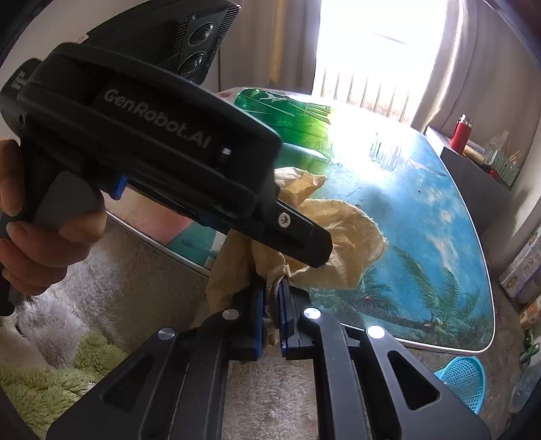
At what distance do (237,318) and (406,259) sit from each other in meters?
0.15

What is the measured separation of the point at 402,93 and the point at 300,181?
7.366 feet

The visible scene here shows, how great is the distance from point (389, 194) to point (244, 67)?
4.178ft

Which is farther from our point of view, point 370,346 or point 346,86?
point 346,86

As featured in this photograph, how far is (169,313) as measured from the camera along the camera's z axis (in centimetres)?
12.7

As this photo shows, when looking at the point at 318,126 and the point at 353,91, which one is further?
the point at 353,91

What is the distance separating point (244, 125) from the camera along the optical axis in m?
0.05

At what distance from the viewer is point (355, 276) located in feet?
0.35

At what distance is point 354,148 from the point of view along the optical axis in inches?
11.12

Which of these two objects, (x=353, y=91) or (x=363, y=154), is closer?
(x=363, y=154)

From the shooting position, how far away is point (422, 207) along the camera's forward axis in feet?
0.66

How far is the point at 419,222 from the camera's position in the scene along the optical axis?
18.5cm

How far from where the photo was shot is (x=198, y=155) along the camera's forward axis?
0.05 meters

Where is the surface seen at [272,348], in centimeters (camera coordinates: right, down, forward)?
(0.3, 7.9, 11.6)

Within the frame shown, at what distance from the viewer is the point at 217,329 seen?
0.07m

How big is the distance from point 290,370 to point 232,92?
0.62 metres

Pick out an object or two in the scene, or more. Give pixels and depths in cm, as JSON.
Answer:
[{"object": "table", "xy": [440, 237], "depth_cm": 17.1}, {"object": "crumpled tan napkin", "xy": [342, 234], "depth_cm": 11.3}, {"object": "carpet", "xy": [152, 271], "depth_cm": 14.7}]

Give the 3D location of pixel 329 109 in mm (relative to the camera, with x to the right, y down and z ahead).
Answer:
(68, -129, 203)
